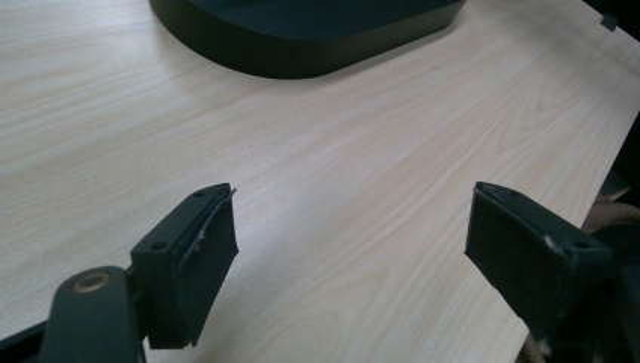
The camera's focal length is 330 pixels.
The camera sees point (375, 224) at a depth of 6.6 inches.
From the lens, point (193, 218) is about 2.9 inches away.
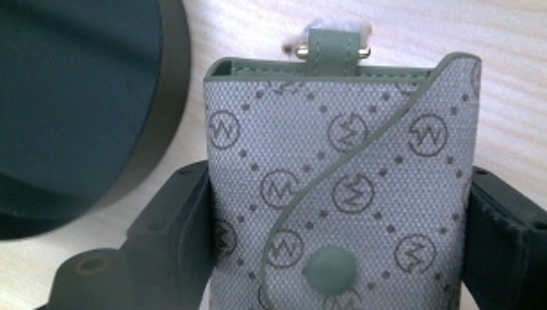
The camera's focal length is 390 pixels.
The camera sees point (312, 214) at a depth of 2.9 inches.
From the lens, point (239, 285) is about 3.1 inches away.
